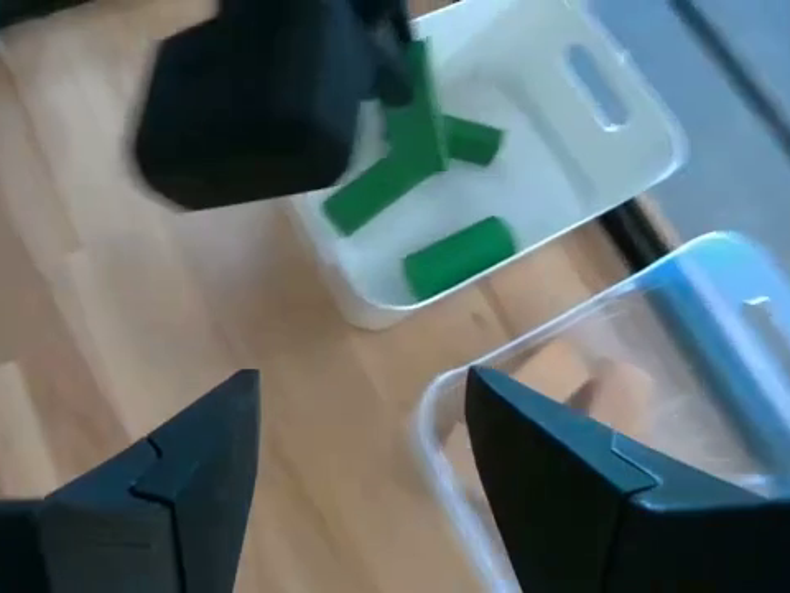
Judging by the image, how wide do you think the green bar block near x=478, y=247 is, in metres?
I'd say 0.028 m.
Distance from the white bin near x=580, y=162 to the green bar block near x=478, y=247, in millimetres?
approx 103 mm
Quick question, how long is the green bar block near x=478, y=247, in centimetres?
I'd guess 6.6 cm.
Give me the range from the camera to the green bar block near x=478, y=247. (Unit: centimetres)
The camera is 30.8 cm from the green bar block near x=478, y=247.
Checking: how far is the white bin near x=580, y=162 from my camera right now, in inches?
Around 13.5 in.
